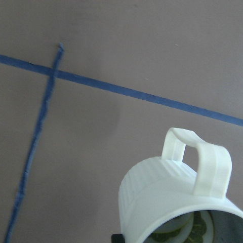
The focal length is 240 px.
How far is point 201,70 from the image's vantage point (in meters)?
0.33

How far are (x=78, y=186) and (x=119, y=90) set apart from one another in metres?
0.14

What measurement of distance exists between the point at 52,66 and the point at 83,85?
43 millimetres

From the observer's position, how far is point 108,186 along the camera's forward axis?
318 mm

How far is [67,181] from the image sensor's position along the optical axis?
30.3 cm

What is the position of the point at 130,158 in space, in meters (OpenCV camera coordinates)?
(0.013, 0.050, 0.321)

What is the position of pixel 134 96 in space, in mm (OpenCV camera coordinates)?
(16, -33, 314)

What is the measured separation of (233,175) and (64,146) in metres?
0.26

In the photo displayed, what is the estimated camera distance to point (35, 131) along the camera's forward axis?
11.30 inches

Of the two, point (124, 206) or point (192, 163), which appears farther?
point (192, 163)

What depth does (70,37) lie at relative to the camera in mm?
286

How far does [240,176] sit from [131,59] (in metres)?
0.24

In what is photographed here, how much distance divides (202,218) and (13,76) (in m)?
0.25

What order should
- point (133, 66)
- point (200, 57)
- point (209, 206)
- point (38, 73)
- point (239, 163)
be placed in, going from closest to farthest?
point (209, 206) < point (38, 73) < point (133, 66) < point (200, 57) < point (239, 163)

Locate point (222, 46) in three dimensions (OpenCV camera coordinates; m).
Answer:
(0.141, -0.104, 0.336)

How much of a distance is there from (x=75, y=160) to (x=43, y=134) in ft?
0.17

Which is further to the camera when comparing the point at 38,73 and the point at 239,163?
the point at 239,163

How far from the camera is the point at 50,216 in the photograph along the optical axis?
11.93 inches

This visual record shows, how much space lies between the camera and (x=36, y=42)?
0.909 feet

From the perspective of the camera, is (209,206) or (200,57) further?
(200,57)

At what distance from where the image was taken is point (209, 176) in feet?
0.46

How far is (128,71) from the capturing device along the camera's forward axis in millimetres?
308

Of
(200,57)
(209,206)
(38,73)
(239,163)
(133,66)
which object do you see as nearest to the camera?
(209,206)
